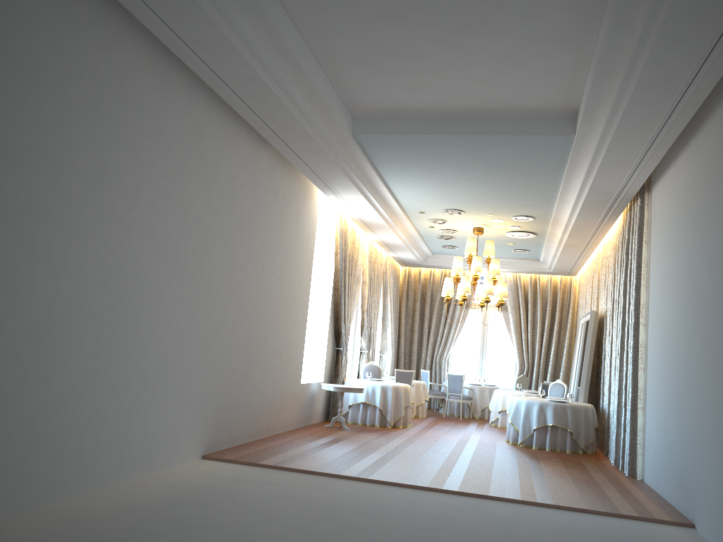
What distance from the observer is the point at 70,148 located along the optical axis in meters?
5.00

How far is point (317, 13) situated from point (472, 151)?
350 cm

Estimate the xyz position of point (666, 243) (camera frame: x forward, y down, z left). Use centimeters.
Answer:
(806, -35, -393)

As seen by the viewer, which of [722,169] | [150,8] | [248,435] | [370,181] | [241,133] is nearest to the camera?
[150,8]

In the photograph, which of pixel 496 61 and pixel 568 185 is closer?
pixel 496 61

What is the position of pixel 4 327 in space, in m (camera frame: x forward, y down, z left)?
(4.46, 0.40, 2.54)

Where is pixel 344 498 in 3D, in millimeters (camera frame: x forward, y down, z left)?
(6126, 2228, 162)

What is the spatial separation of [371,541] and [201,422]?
331 cm

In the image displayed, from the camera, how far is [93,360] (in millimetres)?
5434

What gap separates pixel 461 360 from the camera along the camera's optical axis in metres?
24.7

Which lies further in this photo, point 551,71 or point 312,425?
point 312,425

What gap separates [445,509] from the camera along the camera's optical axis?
604 cm

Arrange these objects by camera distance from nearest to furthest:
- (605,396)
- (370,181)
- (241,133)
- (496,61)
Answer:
(496,61)
(241,133)
(370,181)
(605,396)

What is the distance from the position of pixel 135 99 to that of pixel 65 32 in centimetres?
99

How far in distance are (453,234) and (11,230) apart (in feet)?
36.7

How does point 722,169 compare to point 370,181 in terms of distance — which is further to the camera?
point 370,181

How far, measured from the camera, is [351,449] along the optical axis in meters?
9.05

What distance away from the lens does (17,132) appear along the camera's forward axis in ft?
14.7

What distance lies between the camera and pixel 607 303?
473 inches

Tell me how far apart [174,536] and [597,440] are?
31.8 feet

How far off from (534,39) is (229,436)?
5.97 metres

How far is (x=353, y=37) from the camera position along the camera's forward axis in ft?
20.9

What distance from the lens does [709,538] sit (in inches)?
227
